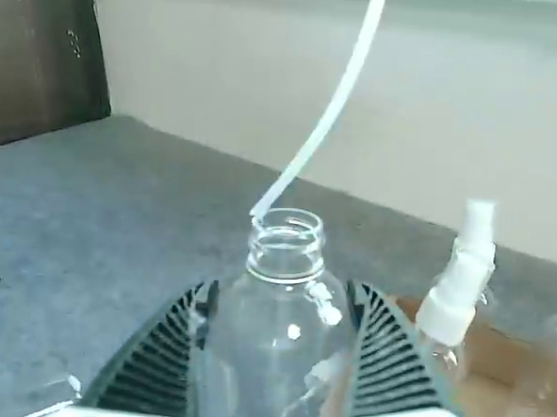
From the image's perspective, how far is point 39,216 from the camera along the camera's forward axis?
1.543 ft

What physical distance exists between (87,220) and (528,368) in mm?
427

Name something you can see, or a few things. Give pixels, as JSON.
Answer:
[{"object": "uncapped clear bottle", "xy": [286, 312]}]

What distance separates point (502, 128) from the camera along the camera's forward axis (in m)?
0.414

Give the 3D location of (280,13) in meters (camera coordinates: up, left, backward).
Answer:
(0.233, -0.002, -0.511)

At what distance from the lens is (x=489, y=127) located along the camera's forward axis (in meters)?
0.421

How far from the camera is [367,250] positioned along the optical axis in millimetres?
434

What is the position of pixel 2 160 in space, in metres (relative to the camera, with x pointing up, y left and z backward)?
(0.064, 0.369, -0.587)

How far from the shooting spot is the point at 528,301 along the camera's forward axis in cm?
37.5

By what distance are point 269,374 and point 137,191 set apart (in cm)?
45.7

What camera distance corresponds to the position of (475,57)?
1.332 feet

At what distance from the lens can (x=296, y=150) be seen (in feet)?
1.861

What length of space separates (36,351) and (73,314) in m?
0.039

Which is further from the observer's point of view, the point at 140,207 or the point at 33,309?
the point at 140,207

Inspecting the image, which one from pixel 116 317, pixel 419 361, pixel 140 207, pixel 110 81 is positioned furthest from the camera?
pixel 110 81

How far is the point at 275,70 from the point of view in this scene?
21.32 inches

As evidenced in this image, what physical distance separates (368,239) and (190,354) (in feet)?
1.230

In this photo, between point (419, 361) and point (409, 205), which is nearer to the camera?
point (419, 361)
